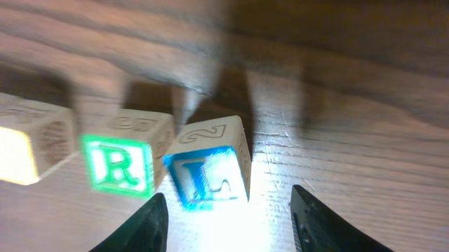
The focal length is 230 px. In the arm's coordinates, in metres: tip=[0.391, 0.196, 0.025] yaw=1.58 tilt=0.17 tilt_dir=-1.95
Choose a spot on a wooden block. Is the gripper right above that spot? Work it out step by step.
Wooden block: at (125, 145)
Going straight down, the gripper lands at: (222, 205)
Gap right in the image ≈ -0.040 m
Gap up in the image ≈ 0.025 m
Image right, in the arm's axes = (cos(yaw), sin(yaw)) = (cos(1.58), sin(1.58)) = (-0.009, 1.000)
Image up, in the arm's axes = (-sin(yaw), cos(yaw)) = (-1.000, -0.009)
Move = gap right × image right + gap up × image up = -0.040 × (-0.009, 1.000) + 0.025 × (-1.000, -0.009) = (-0.025, -0.040) m
Goal = tip + move = (0.391, 0.196) + (-0.025, -0.040) = (0.366, 0.156) m
Distance to move = √((-0.025)² + (-0.040)²) = 0.047 m
Lined up (within 0.02 m)? 0.047 ≥ 0.02, so no
